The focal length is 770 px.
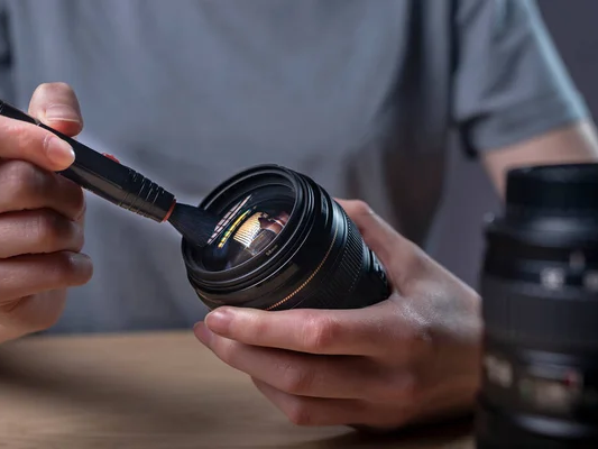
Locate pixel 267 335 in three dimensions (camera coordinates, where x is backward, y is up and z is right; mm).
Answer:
(-402, -58, -16)

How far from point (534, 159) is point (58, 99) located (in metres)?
0.50

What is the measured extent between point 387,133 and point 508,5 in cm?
19

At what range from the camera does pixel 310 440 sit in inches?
18.0

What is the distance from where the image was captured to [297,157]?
81 cm

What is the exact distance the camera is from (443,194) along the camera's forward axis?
91 cm

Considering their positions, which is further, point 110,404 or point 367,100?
point 367,100

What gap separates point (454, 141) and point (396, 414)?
21.3 inches

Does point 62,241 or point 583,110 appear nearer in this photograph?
point 62,241

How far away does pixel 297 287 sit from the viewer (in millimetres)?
405

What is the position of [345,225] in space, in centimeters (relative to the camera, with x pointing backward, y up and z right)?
(-43, 0, 3)

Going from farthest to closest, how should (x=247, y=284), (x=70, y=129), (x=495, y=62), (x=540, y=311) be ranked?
(x=495, y=62) → (x=70, y=129) → (x=247, y=284) → (x=540, y=311)

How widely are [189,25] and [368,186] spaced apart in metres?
0.25

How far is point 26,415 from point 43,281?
10 cm

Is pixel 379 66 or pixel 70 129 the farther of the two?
pixel 379 66

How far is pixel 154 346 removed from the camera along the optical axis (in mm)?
663

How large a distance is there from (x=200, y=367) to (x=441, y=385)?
0.71 feet

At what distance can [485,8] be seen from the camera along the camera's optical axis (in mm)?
797

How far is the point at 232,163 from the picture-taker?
0.80m

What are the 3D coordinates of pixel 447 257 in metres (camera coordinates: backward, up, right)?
(-1.14, -0.05, 0.22)

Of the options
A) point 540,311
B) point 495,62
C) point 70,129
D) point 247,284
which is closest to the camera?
point 540,311

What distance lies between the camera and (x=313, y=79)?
802 mm

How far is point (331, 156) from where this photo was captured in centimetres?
80
